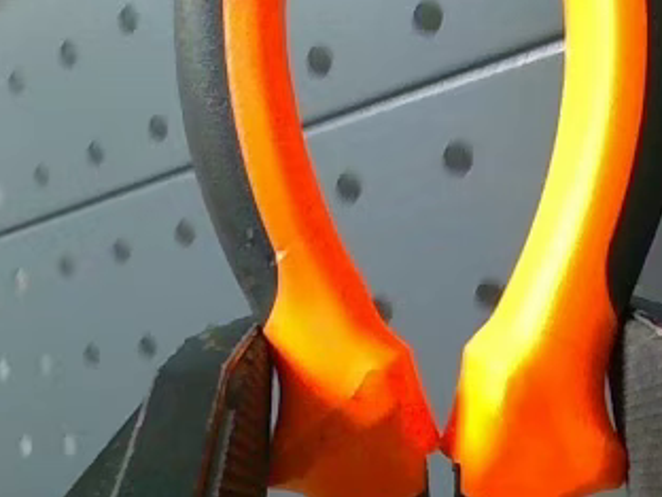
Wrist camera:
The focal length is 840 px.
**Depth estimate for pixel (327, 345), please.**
about 86 mm

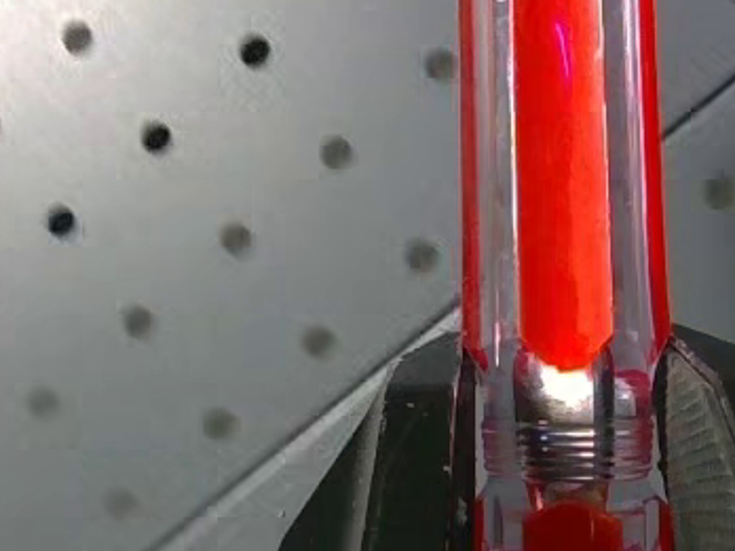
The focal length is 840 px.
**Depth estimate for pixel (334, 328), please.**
about 168 mm

